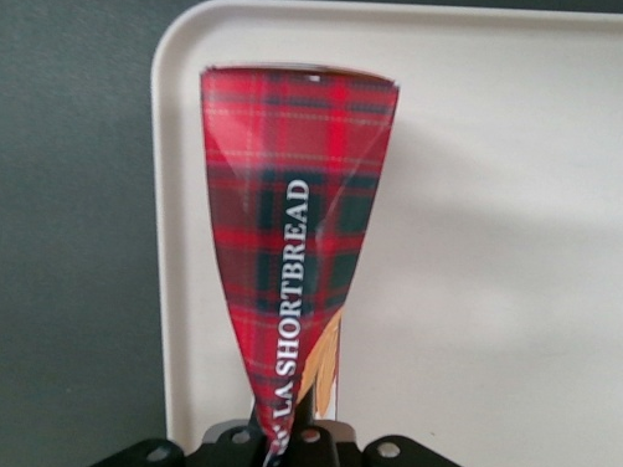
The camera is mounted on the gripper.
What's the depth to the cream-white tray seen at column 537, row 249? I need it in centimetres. 23.2 centimetres
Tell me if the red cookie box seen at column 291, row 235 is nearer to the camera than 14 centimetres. yes
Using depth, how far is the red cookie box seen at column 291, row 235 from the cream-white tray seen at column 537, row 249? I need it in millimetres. 172 millimetres
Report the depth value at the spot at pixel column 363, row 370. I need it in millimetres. 241 millimetres
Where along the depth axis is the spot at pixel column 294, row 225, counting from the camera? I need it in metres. 0.104 metres
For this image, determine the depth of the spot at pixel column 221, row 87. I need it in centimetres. 10.2 centimetres
